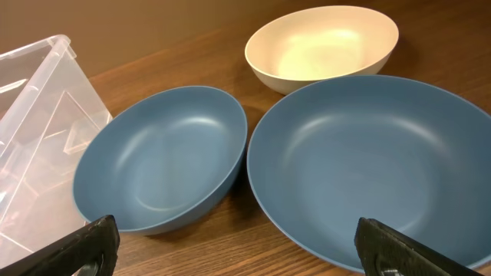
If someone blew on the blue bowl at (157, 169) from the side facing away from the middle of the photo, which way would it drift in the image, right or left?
Right
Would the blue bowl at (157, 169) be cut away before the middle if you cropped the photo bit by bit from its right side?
No
